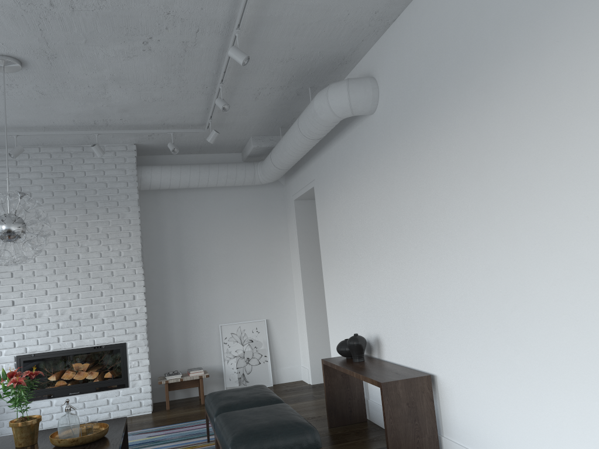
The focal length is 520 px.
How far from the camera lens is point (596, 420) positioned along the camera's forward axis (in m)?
2.32

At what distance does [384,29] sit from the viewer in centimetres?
402

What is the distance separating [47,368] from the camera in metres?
5.81

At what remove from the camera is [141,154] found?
690 centimetres

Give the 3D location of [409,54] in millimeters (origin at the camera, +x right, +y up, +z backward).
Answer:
(789, 1221, -3714)

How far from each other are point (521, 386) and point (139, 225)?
4743 millimetres

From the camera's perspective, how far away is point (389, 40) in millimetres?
4007

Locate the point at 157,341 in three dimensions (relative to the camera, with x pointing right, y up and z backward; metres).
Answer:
(-1.84, -1.52, -6.70)

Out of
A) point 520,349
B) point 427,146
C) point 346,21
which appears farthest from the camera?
point 346,21

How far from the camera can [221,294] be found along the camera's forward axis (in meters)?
7.00

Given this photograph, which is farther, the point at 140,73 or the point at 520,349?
the point at 140,73

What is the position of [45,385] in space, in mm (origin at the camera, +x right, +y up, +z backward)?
(-2834, -1797, -5785)

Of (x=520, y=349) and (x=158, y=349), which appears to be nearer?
(x=520, y=349)

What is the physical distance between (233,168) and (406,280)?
346cm

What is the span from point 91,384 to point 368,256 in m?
3.58

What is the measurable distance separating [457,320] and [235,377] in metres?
4.17

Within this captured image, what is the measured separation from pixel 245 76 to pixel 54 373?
3945mm

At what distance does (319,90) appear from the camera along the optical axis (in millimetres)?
5181

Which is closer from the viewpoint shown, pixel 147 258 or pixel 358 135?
pixel 358 135

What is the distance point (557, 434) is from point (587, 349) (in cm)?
51

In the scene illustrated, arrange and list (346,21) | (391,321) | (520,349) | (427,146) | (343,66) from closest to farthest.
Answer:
(520,349)
(427,146)
(346,21)
(391,321)
(343,66)

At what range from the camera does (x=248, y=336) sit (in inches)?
274

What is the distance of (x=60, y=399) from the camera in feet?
19.0
